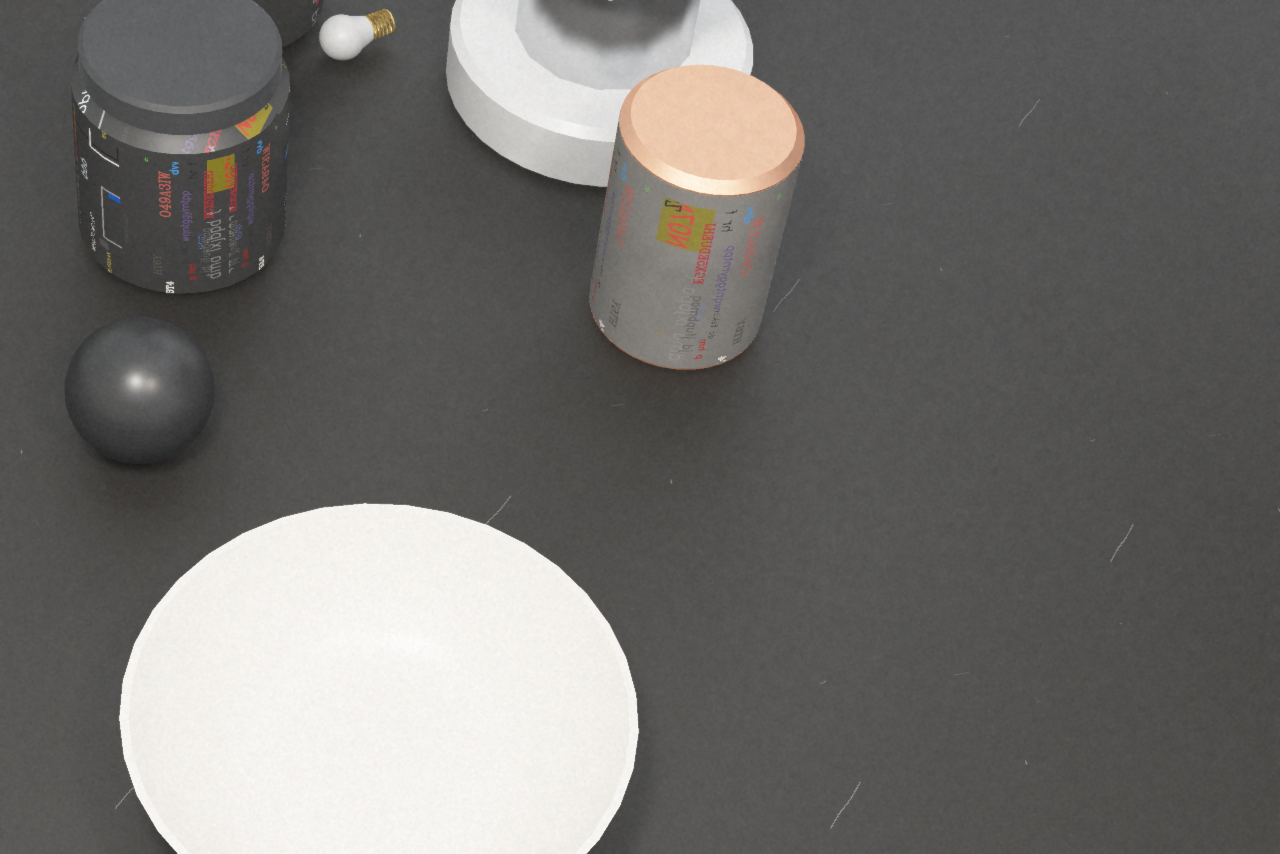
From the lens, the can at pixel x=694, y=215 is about 38 in away.
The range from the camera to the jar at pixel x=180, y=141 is 38 in.
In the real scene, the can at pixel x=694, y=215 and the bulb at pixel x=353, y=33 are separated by 9 in, point to point.
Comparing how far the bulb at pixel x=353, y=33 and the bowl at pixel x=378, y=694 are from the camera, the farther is the bulb.
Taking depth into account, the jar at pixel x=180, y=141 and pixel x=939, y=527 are 13 in apart.
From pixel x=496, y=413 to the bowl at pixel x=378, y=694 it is 6 in.
